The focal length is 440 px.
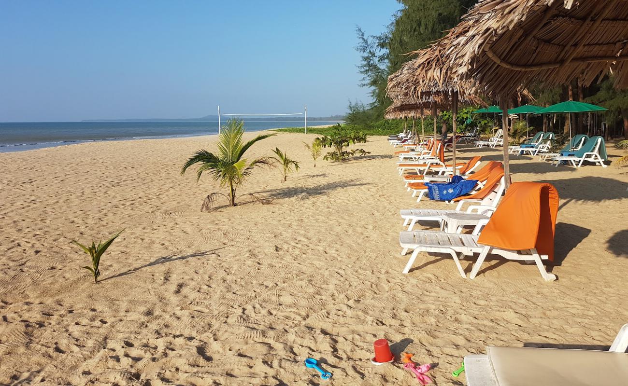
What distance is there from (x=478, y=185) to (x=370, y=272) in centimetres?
309

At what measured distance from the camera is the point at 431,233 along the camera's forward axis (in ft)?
14.3

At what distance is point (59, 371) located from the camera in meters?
2.67

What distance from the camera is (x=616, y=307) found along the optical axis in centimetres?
330

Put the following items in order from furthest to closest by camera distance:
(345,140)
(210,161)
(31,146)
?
(31,146) > (345,140) > (210,161)

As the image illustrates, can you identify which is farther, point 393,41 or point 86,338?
point 393,41

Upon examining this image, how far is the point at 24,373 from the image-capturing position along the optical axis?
267 cm

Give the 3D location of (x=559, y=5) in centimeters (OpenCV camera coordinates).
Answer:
(181, -139, 323)

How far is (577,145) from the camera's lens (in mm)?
11898

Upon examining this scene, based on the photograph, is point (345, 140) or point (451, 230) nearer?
point (451, 230)

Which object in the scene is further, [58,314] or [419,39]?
[419,39]

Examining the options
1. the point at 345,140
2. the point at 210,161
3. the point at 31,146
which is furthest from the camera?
the point at 31,146

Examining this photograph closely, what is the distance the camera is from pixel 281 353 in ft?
9.27

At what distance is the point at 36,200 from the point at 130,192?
5.44ft

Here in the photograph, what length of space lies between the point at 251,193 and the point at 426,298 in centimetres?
518

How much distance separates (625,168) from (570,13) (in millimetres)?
8634

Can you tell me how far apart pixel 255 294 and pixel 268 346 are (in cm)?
92

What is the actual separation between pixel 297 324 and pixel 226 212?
4.14 m

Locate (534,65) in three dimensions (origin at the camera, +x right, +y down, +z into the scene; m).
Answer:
(2.09, -1.21, 4.15)

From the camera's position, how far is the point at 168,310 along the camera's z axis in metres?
3.51

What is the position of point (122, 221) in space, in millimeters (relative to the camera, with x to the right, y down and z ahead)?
(-2906, 430, 6648)

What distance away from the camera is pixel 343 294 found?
376cm

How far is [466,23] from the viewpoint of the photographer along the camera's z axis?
12.5 ft
